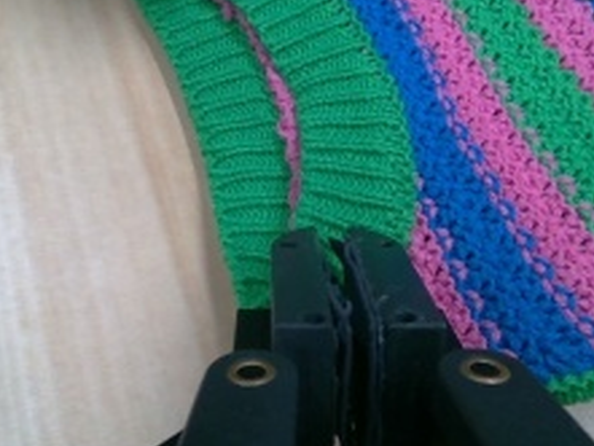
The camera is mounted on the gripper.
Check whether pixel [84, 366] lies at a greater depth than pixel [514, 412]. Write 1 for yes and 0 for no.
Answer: 1
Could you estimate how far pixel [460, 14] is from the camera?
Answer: approximately 12 centimeters
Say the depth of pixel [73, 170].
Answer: approximately 13 centimeters
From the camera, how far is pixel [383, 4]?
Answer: approximately 13 centimeters
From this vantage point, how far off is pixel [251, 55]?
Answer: approximately 13 centimeters
